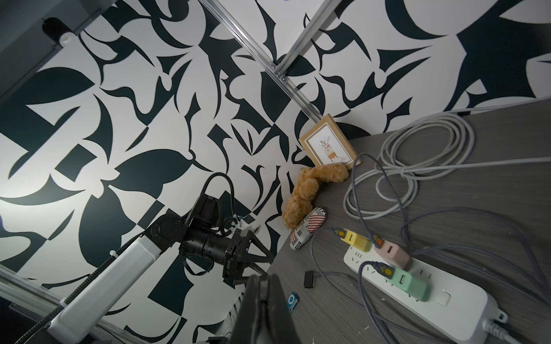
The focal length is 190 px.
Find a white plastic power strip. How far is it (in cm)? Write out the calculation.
Position in the image: (458, 307)
Edges: (420, 316), (450, 273)
Apparent size = sqrt((450 - 420)^2 + (316 - 273)^2) = 52 px
True size: about 7.5 cm
Depth = focal length * true size / apparent size = 190 * 7.5 / 52 = 27.4 cm
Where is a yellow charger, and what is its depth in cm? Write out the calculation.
Position in the image: (351, 238)
Edges: (336, 229), (370, 247)
Apparent size = sqrt((370 - 336)^2 + (247 - 229)^2) = 38 px
True size: about 7.7 cm
Depth = focal length * true size / apparent size = 190 * 7.7 / 38 = 38.5 cm
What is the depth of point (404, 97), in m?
0.547
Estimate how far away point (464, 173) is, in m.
0.382
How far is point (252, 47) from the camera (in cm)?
73.9
